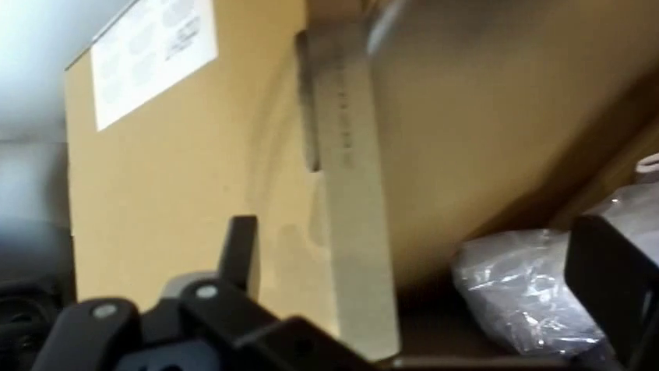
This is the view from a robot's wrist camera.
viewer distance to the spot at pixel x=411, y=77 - 23 cm
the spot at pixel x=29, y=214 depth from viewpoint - 187 cm
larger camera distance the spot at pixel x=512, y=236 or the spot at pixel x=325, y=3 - the spot at pixel x=512, y=236
